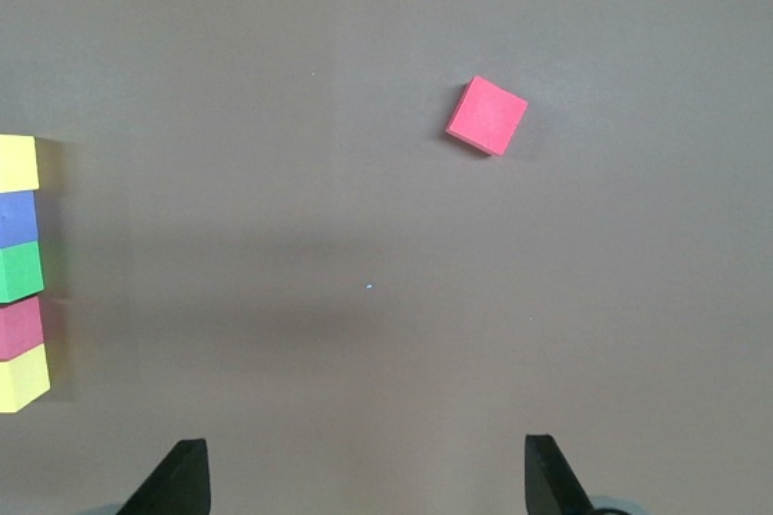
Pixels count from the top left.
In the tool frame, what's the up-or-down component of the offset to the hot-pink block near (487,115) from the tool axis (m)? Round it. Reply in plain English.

Approximately 0.15 meters up.

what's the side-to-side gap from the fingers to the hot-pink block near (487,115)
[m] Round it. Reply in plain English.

My estimate is 0.10 meters right.

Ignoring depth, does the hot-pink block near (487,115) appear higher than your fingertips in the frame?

Yes.

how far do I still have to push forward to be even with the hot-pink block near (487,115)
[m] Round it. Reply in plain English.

The hot-pink block near (487,115) is 0.40 meters ahead.

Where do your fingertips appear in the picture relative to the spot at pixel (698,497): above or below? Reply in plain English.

In the picture, the fingertips are above the spot at pixel (698,497).

